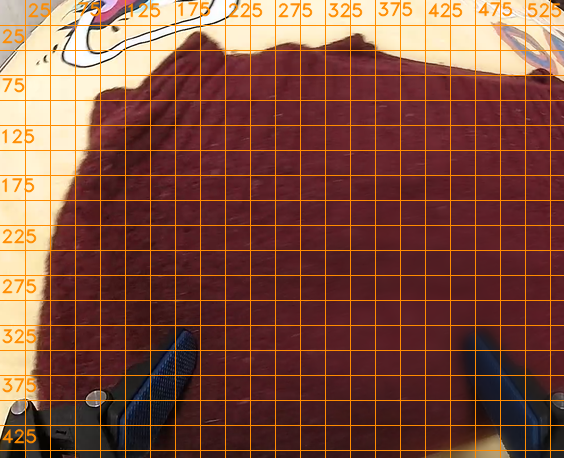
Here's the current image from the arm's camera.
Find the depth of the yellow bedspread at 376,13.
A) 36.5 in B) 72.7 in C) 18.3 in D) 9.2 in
D) 9.2 in
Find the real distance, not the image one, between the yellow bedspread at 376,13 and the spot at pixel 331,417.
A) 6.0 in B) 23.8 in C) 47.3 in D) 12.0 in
D) 12.0 in
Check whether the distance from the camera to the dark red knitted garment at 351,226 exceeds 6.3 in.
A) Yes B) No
B) No
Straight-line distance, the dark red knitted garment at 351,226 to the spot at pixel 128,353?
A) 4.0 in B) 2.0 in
A) 4.0 in
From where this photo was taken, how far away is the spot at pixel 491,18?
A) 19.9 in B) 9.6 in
B) 9.6 in
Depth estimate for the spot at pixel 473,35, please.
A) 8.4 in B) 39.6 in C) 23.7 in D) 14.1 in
A) 8.4 in
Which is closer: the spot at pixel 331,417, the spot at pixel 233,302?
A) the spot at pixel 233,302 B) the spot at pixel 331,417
B) the spot at pixel 331,417
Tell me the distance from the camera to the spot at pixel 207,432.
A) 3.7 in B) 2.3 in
A) 3.7 in
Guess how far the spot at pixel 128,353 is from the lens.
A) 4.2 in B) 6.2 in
A) 4.2 in
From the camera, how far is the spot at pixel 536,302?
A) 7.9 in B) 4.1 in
B) 4.1 in
